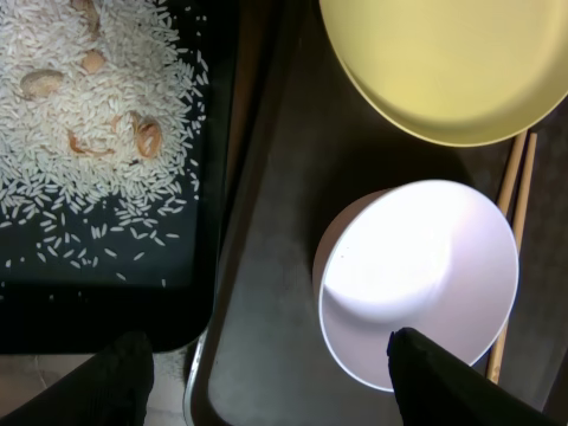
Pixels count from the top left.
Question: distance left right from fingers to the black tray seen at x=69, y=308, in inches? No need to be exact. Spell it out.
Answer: Four inches left

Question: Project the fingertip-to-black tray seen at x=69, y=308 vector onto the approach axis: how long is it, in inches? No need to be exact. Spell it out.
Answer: Four inches

